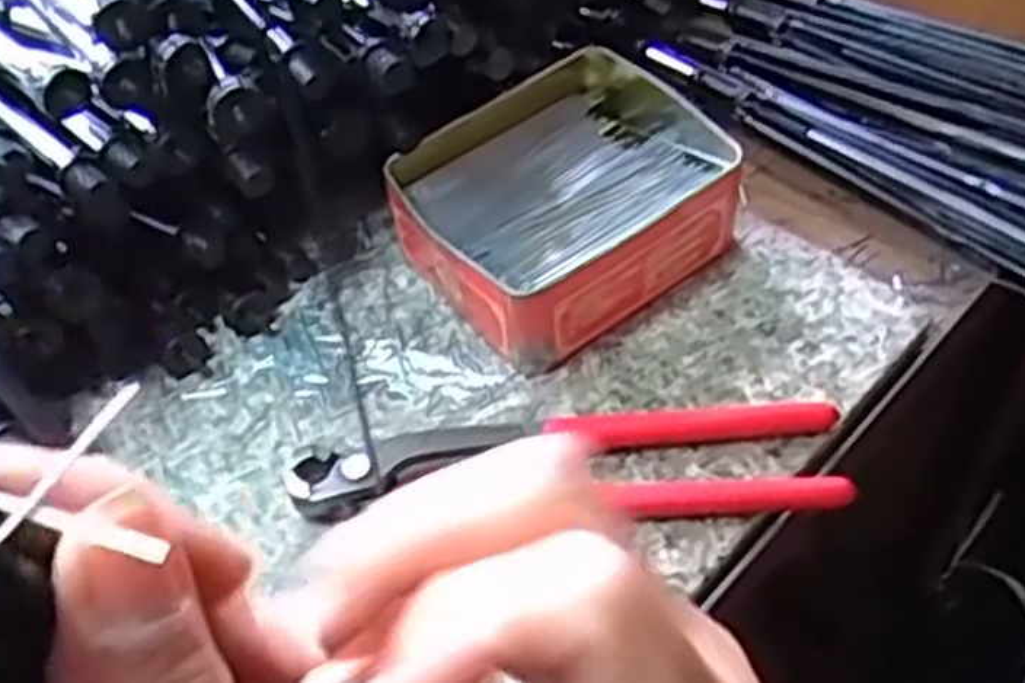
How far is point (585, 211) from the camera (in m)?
0.44
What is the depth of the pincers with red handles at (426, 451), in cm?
40.7
